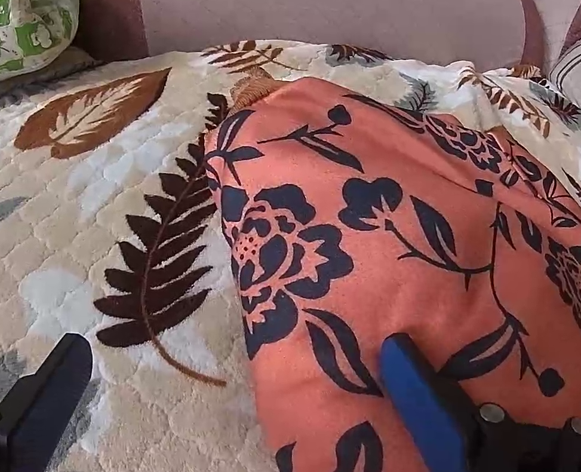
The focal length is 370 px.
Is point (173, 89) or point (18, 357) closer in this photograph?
point (18, 357)

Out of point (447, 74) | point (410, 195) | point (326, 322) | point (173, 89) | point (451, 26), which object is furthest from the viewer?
point (451, 26)

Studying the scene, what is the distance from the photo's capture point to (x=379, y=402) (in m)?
0.099

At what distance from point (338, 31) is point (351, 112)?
13.51 inches

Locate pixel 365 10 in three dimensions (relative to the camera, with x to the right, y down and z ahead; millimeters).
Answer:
(113, -302, 424)

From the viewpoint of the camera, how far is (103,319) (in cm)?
15.7

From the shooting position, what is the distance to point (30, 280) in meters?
0.161

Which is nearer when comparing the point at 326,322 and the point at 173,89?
the point at 326,322

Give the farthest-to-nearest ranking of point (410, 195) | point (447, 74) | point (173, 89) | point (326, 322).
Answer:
point (447, 74), point (173, 89), point (410, 195), point (326, 322)

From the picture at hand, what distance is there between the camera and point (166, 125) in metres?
0.266

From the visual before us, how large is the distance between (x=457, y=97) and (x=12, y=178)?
0.429m

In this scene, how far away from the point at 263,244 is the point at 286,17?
0.393 meters

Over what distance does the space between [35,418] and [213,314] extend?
0.109 metres

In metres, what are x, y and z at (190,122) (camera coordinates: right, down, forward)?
(-0.077, -0.090, 0.271)

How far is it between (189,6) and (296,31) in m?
0.139

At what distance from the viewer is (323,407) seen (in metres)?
0.101

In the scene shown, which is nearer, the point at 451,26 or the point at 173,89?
the point at 173,89

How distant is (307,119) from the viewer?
0.157 m

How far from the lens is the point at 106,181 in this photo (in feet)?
0.718

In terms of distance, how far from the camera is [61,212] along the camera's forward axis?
0.645 ft

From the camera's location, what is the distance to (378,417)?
0.314 feet

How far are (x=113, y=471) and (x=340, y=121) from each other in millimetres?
180

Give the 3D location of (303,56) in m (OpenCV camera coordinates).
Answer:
(0.020, -0.203, 0.383)
